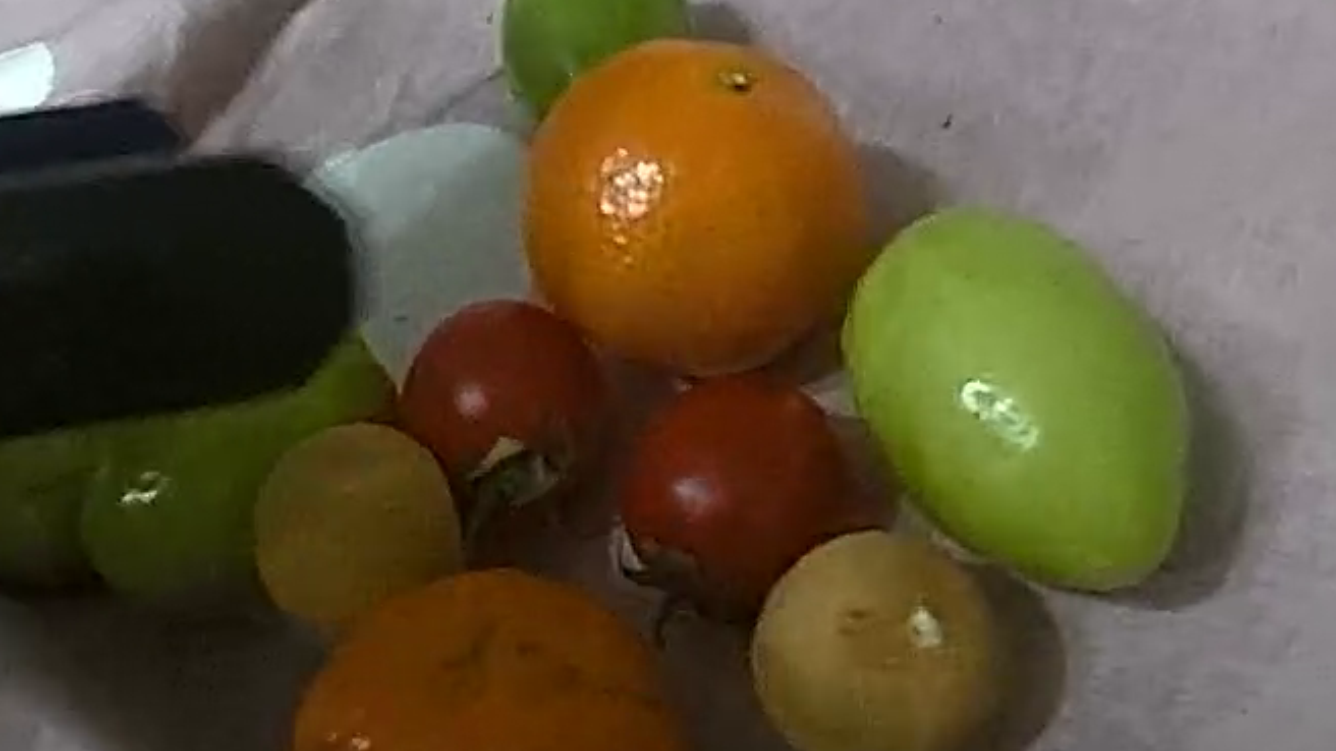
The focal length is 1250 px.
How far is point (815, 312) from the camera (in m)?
0.15
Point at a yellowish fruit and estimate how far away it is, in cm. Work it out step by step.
Position in the image: (880, 638)
Edges: (751, 657), (999, 645)
Apparent size = √((999 − 751)² + (657 − 645)²) = 248 px
True size ≈ 2.7 cm
Depth = focal length × true size / apparent size = 1250 × 2.7 / 248 = 13.6 cm
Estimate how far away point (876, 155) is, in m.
0.19
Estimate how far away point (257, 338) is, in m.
0.09
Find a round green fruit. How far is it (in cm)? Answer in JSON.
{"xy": [1015, 389], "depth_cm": 12.4}
